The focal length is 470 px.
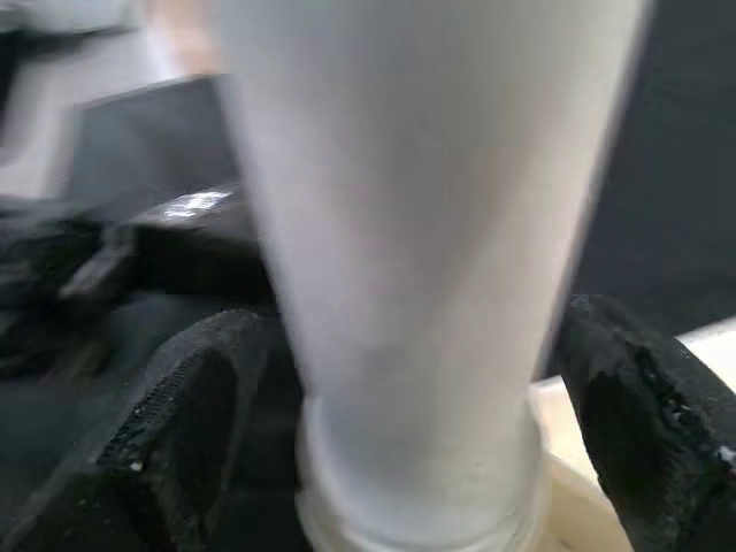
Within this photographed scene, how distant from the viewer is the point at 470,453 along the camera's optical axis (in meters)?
0.07

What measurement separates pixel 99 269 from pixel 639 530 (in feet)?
0.45

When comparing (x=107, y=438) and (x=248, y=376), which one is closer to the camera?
(x=107, y=438)

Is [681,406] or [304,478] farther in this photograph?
[304,478]

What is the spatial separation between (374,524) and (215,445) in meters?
0.03

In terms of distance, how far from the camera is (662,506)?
0.213ft

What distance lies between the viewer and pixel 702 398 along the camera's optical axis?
0.204ft

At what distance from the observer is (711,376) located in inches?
2.59

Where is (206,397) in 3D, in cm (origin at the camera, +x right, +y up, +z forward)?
(-2.5, -2.0, 7.4)

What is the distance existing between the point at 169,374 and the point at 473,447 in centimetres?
4.8

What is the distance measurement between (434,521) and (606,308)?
0.163ft

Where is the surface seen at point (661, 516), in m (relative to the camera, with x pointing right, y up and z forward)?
(0.041, -0.034, 0.065)

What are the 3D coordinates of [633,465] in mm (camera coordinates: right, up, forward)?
(41, -30, 71)

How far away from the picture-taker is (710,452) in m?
0.06

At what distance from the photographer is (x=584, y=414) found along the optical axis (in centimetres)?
8.2

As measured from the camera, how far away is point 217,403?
0.254 feet

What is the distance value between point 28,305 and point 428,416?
0.336 ft

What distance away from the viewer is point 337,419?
0.08 meters

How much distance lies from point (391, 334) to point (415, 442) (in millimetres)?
24

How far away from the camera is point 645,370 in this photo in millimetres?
69

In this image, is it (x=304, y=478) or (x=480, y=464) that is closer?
(x=480, y=464)
